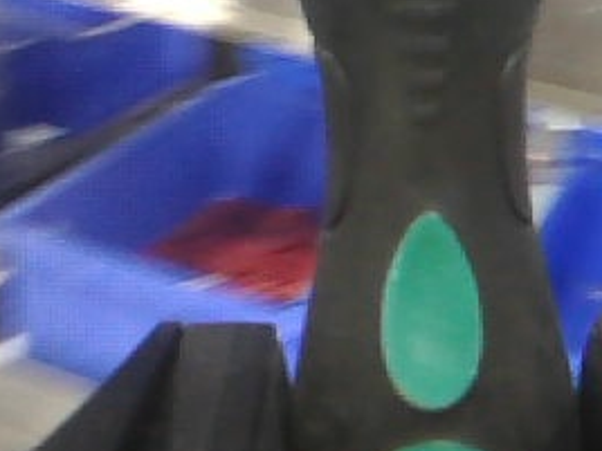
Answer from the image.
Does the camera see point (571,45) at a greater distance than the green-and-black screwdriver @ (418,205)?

yes

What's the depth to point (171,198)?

129.5 centimeters

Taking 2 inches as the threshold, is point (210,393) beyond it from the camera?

yes

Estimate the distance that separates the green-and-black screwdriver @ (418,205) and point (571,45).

60.3 centimeters

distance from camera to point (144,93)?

147.4 centimeters

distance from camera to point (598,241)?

127.1 centimeters

